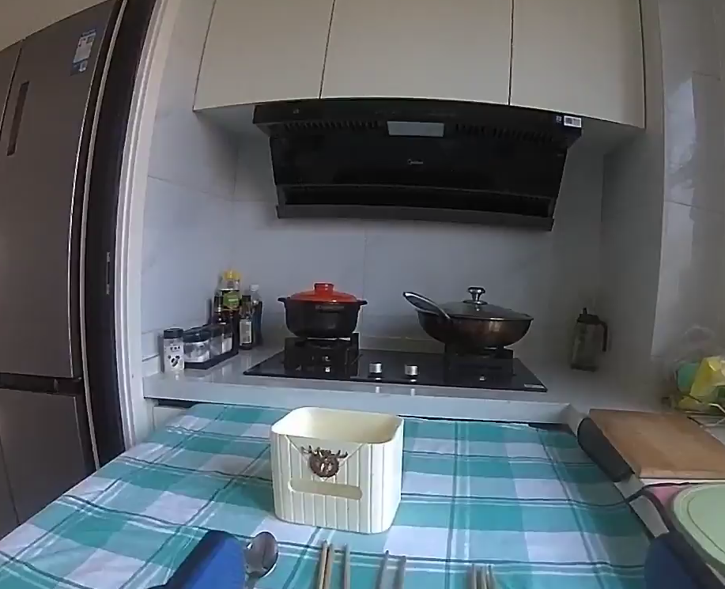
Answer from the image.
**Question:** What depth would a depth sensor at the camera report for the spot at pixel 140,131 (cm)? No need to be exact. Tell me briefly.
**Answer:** Roughly 105 cm from the viewpoint.

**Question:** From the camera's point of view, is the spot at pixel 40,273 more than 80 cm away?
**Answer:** Yes

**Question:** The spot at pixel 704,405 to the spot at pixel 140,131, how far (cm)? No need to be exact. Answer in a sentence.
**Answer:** I get 145 cm.

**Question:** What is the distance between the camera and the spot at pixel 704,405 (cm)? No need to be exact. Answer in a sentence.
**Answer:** The camera is 85 cm from the spot at pixel 704,405.

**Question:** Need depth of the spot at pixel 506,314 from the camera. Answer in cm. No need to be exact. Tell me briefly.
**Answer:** 126 cm.

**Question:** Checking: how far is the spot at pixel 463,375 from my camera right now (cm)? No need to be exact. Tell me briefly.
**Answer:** 122 cm.

